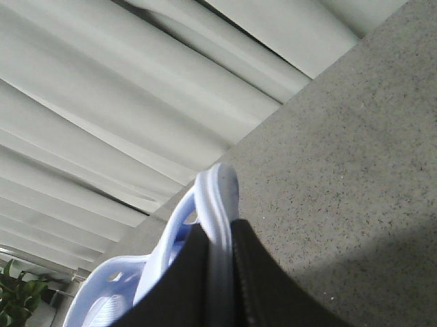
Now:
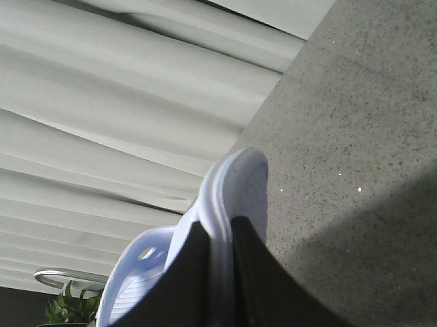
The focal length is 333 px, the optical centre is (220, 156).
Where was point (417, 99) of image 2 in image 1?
[415, 167]
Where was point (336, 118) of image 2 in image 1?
[331, 162]
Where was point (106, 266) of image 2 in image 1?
[53, 251]
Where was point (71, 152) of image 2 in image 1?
[50, 132]
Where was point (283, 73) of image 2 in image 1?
[283, 104]
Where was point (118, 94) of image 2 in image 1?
[116, 86]
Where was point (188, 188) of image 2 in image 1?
[160, 190]
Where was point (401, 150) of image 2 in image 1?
[392, 211]
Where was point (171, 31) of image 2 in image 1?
[186, 40]
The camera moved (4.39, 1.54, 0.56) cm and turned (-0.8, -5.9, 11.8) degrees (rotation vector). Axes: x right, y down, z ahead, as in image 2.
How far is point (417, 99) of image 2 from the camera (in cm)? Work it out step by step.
In image 1: (415, 167)
Lens distortion: small
Corrected for the turn = (415, 167) rotated by (0.8, 5.9, -11.8) degrees = (462, 116)
Parallax in x = 462 - 417 = 45 px
Pixels from centre = 462 - 220 = 242 px
Depth = (focal length · move right - pixels from centre · move ahead) / parallax = (333 · 4.39 - 242 · 0.56) / 45 = (1461.87 - 135.52) / 45 = 1326.35 / 45 = 29.5 cm
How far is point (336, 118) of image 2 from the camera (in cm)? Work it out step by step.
In image 1: (331, 162)
Lens distortion: small
Corrected for the turn = (331, 162) rotated by (0.8, 5.9, -11.8) degrees = (369, 130)
Parallax in x = 369 - 336 = 33 px
Pixels from centre = 369 - 220 = 149 px
Depth = (focal length · move right - pixels from centre · move ahead) / parallax = (333 · 4.39 - 149 · 0.56) / 33 = (1461.87 - 83.44) / 33 = 1378.43 / 33 = 41.8 cm
